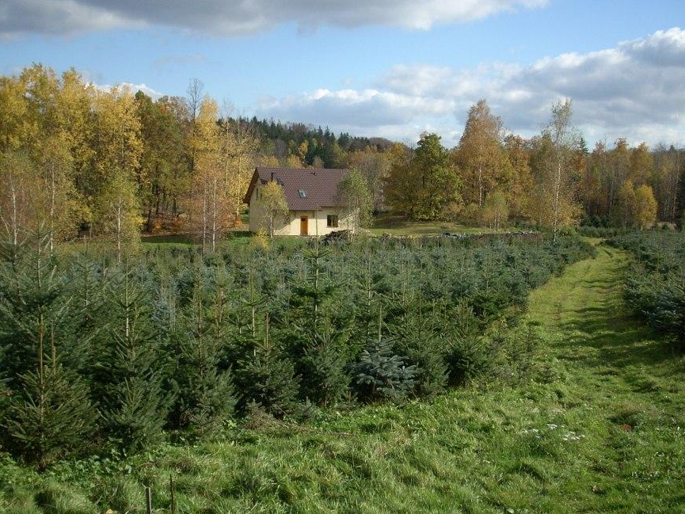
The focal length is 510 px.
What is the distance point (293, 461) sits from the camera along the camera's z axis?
271 inches

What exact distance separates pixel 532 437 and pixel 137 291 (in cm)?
714

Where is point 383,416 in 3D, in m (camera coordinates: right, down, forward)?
(0.74, 2.81, 8.99)

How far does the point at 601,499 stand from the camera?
20.6 feet

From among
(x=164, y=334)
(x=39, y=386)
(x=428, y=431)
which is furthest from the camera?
(x=164, y=334)

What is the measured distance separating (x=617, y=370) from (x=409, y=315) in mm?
5794

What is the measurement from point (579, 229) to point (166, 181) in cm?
4287

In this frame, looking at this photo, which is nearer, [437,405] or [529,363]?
[437,405]

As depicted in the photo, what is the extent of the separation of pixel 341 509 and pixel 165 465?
238cm

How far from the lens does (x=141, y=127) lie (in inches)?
1650

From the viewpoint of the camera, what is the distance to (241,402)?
892 cm

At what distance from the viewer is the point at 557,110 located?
38435 millimetres

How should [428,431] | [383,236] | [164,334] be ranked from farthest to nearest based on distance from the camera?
[383,236] → [164,334] → [428,431]

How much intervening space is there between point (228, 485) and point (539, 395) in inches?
271

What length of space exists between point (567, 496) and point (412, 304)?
6013 millimetres

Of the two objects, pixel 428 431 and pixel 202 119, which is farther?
pixel 202 119

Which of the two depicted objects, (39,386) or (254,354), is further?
(254,354)

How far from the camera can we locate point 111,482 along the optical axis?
6066 millimetres

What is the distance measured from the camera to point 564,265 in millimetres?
29900

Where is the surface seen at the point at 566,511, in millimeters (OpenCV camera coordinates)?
(2670, 3024, 5981)

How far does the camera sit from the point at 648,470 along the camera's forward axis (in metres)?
6.91

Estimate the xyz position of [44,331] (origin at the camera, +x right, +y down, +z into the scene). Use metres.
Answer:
(-3.79, 0.95, 6.66)

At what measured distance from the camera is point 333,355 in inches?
372
